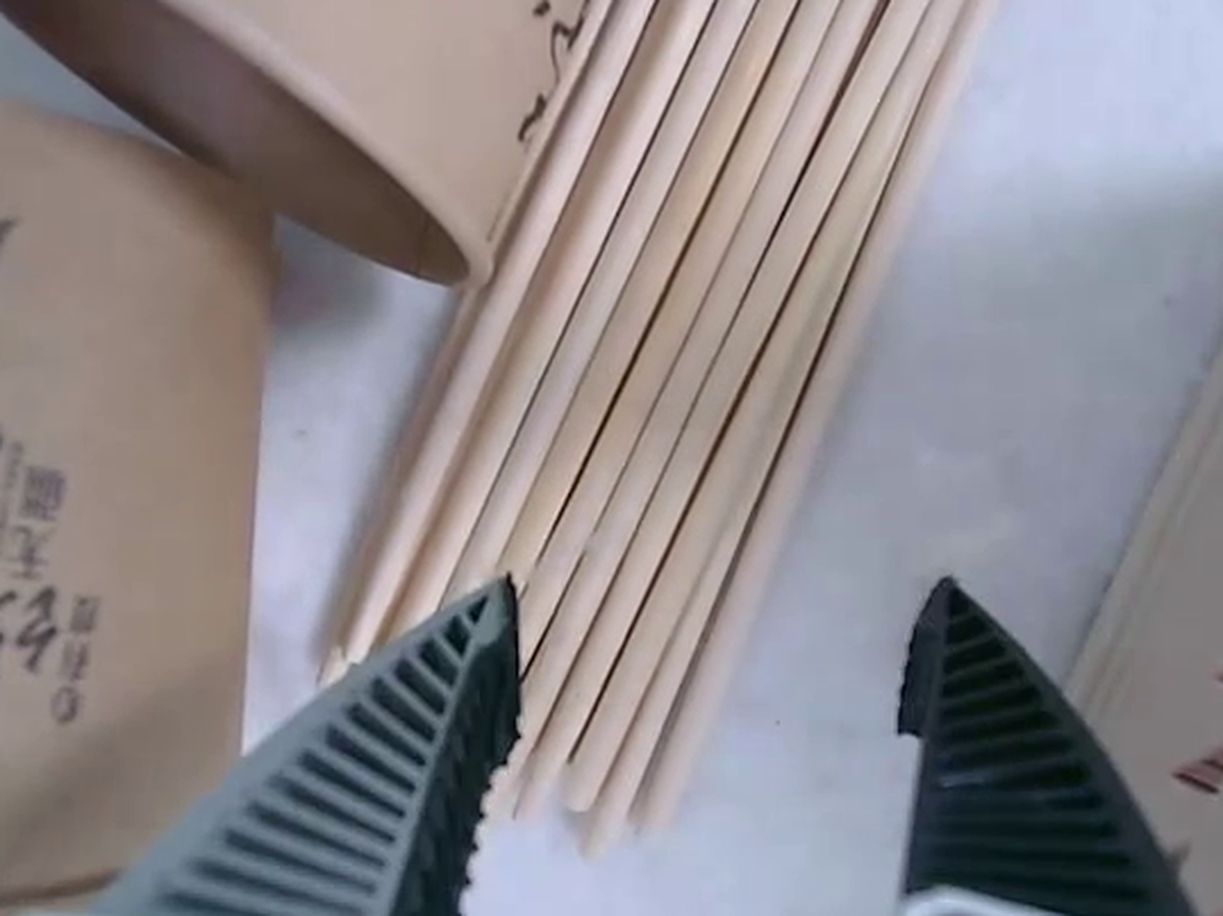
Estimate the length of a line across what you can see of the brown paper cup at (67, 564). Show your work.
Physical size ≈ 7.4 cm
Edge pixels: (67, 121), (67, 894)
Size in pixels = 894 - 121 = 773 px
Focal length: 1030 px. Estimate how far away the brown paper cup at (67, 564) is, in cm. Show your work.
Depth = focal length * physical size / size in pixels = 1030 * 7.4 / 773 = 9.9 cm
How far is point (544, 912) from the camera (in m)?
0.166
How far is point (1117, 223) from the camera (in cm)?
16.0
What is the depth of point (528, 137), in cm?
12.3
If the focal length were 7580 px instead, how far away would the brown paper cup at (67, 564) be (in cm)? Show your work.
Depth = focal length * physical size / size in pixels = 7580 * 7.4 / 773 = 72.6 cm
